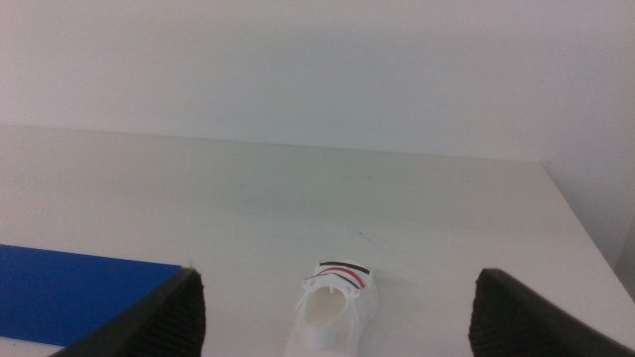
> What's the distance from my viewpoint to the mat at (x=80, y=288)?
Approximately 38.7 cm.
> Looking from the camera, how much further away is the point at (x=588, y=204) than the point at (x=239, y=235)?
Approximately 18.2 cm.
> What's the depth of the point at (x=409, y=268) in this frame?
Approximately 41.2 cm.
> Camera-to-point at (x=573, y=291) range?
Approximately 38.2 cm.
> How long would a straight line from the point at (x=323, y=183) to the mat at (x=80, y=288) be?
Approximately 29.6 cm.
